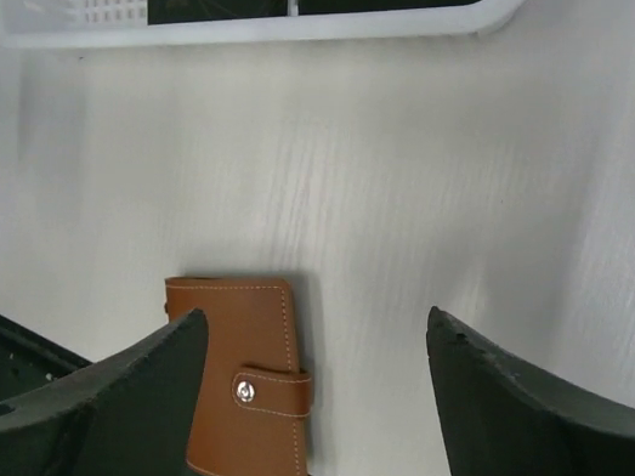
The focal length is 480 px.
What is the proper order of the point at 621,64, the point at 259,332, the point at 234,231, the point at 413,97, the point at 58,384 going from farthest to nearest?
the point at 234,231
the point at 259,332
the point at 413,97
the point at 621,64
the point at 58,384

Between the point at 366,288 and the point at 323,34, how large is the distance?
10.3 centimetres

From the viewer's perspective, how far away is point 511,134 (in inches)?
6.83

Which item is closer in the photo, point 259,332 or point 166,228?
point 259,332

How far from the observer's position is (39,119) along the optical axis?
30.9 cm

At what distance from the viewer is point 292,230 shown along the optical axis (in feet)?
0.732

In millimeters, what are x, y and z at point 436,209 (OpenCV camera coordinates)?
(47, -11, 189)

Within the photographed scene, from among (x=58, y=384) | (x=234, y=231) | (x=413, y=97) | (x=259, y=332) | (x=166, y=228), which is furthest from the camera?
(x=166, y=228)

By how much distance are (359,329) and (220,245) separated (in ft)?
0.280

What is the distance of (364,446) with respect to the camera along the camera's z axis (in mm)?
214

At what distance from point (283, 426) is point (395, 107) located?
14.9 cm

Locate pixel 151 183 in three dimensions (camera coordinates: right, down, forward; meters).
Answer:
(-0.092, -0.030, 0.265)

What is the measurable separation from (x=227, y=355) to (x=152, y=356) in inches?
5.19

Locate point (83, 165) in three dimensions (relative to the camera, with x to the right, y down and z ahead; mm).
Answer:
(-142, -44, 292)

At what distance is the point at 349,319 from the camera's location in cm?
21.2

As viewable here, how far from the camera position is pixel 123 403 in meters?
0.086

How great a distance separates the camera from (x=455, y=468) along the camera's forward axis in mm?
115

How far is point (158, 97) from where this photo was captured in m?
0.257

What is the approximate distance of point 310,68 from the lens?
8.34 inches

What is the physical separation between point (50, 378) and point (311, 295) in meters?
0.220

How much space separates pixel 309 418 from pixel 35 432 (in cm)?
18.1

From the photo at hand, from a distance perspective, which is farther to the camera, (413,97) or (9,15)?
(9,15)
